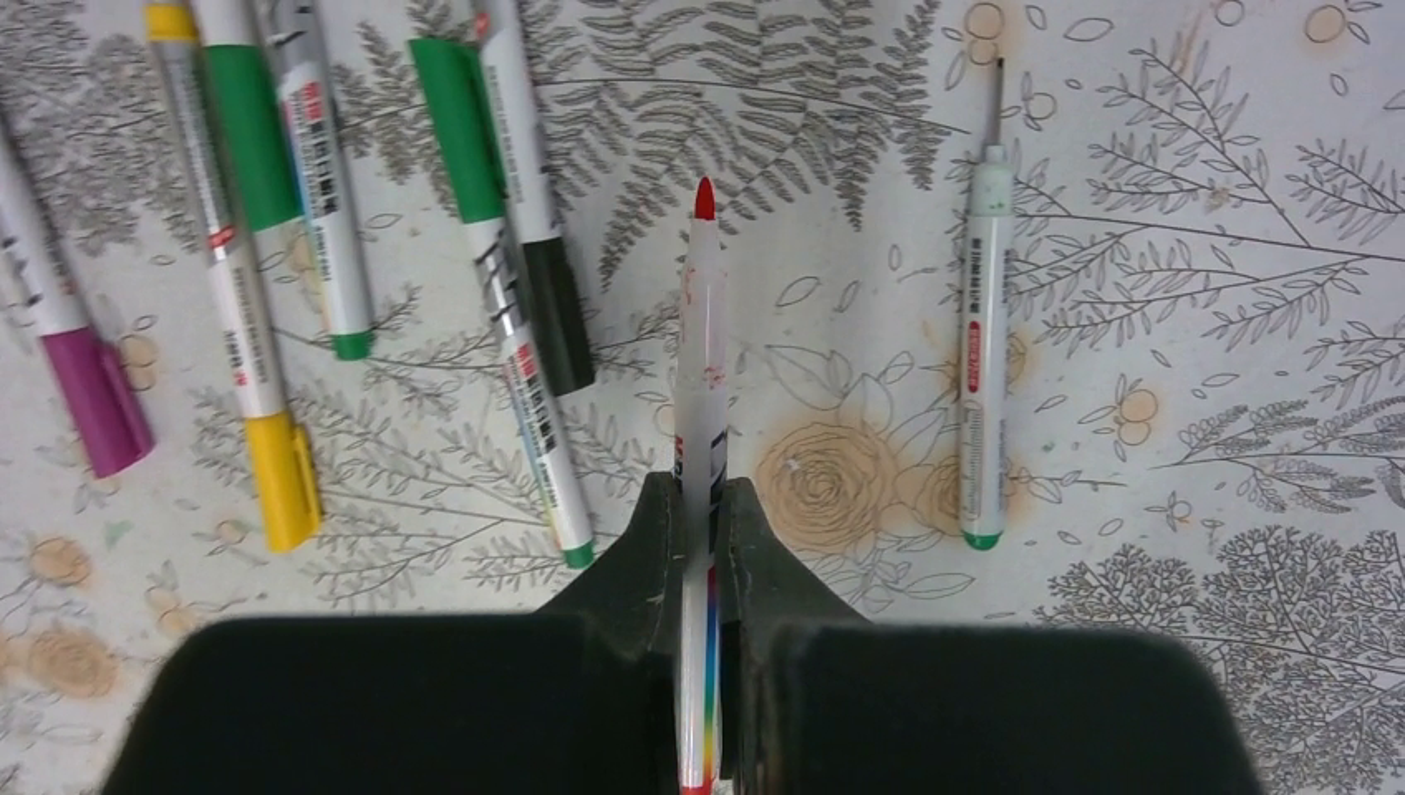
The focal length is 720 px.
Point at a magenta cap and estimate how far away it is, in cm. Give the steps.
Location: (115, 431)
Edges: (74, 331), (127, 465)
Size in the image = sqrt((127 - 74)^2 + (465 - 331)^2) = 144 px
Real size: about 3.9 cm
Distance from the camera = focal length * real size / size in the image = 720 * 3.9 / 144 = 19.5 cm
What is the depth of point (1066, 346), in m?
0.191
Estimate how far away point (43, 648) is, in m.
0.232
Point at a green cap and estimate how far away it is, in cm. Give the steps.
Location: (446, 62)
Edges: (436, 134), (489, 119)
Size in the image = sqrt((489 - 436)^2 + (134 - 119)^2) = 55 px
Real size: about 1.3 cm
Distance from the camera = focal length * real size / size in the image = 720 * 1.3 / 55 = 17.0 cm
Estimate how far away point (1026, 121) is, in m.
0.173
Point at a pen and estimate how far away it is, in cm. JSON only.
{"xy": [285, 481], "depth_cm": 20.1}
